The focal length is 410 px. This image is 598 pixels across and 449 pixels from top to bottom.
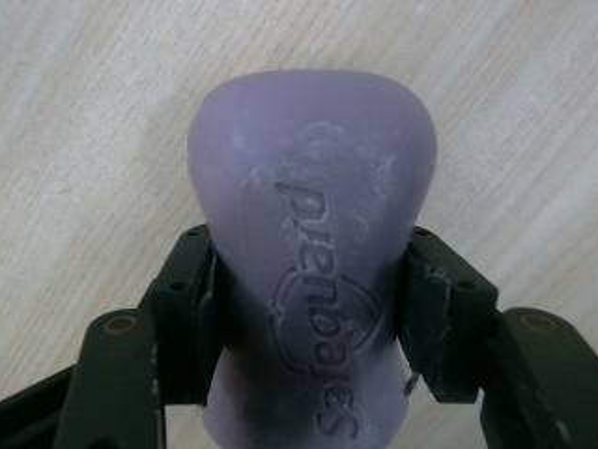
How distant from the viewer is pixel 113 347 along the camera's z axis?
6.1 cm

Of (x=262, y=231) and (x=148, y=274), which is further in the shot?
(x=148, y=274)

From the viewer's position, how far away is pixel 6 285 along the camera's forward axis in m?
0.102

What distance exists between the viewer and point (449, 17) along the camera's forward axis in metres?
0.101

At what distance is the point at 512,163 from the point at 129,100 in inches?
3.95

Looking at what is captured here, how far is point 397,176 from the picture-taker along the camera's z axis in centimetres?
7.4

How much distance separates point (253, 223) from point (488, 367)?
0.049 meters

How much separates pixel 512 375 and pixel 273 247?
4.3 cm

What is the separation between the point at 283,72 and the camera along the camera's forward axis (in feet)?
0.252

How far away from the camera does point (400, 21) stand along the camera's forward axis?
0.100 metres

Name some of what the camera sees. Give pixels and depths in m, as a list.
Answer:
- purple soap-like block (314,244): 0.074 m

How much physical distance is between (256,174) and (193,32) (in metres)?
0.047

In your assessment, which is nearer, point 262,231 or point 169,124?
point 262,231

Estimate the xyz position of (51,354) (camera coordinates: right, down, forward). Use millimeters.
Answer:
(-69, 36, 107)

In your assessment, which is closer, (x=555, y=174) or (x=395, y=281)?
(x=395, y=281)

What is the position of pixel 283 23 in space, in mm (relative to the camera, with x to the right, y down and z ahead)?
(-4, -48, 96)

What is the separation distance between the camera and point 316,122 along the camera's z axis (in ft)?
0.232

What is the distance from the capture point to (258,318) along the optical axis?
80 mm
